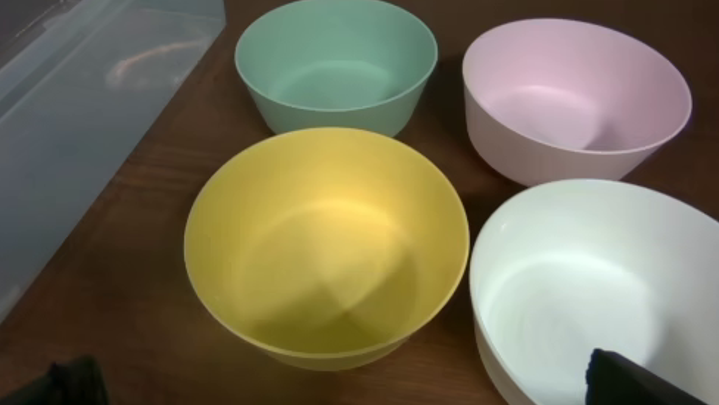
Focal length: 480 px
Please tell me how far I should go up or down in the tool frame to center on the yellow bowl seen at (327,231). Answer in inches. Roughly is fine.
2 inches down
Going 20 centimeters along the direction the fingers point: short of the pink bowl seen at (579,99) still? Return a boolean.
true
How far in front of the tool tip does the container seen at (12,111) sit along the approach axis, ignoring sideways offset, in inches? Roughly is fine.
~5 inches
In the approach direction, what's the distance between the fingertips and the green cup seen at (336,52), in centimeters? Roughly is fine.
~29 centimeters
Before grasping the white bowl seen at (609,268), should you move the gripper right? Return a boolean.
true
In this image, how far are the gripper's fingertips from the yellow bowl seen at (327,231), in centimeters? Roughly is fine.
~17 centimeters
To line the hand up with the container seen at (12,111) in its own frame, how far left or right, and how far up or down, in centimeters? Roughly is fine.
14 centimeters to the left and 2 centimeters up
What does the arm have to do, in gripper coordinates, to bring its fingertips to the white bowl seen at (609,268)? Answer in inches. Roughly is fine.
5 inches to the right, 2 inches down and 5 inches forward
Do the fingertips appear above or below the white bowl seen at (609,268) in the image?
below
